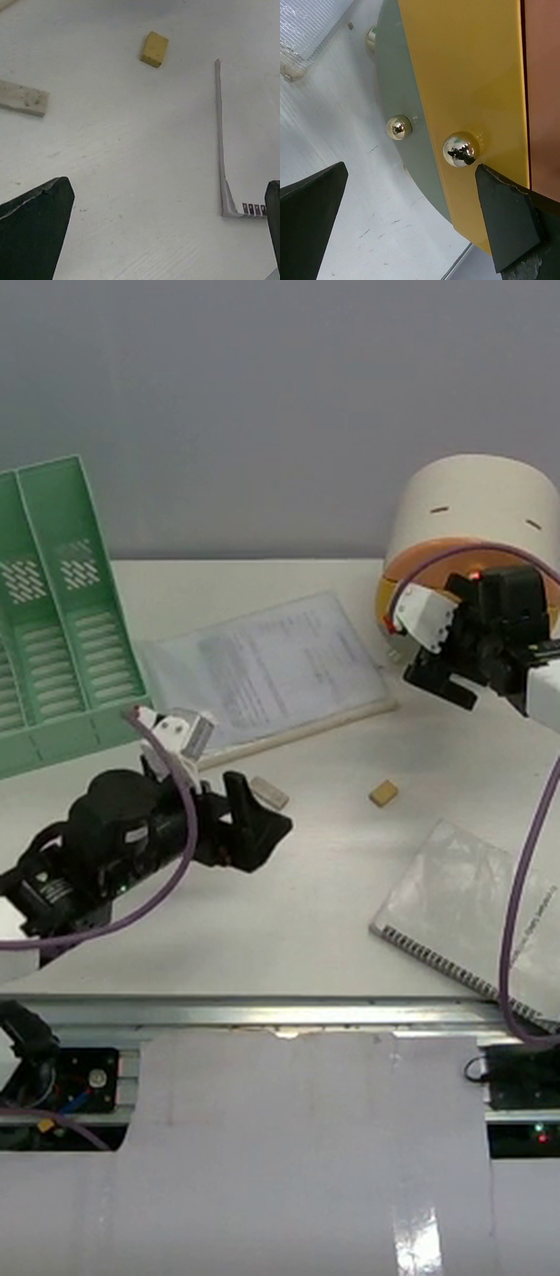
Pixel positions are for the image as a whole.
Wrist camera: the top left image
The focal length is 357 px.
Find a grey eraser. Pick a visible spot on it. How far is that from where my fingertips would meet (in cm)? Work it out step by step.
Where the fingertips would meet: at (166, 187), depth ≈ 14.9 cm
Grey eraser: at (11, 96), depth ≈ 29.3 cm
Ahead = object depth - fingertip depth = 29.3 - 14.9 = 14.4 cm
Right of the fingertips ≈ -13.4 cm
Down from the fingertips ≈ -5.9 cm
Straight-line distance = √(ahead² + right² + down²) = √(14.4² + (-13.4)² + (-5.9)²) = 20.5 cm
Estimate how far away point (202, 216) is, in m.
0.354
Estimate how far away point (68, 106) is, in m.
0.324
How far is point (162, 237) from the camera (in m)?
0.329
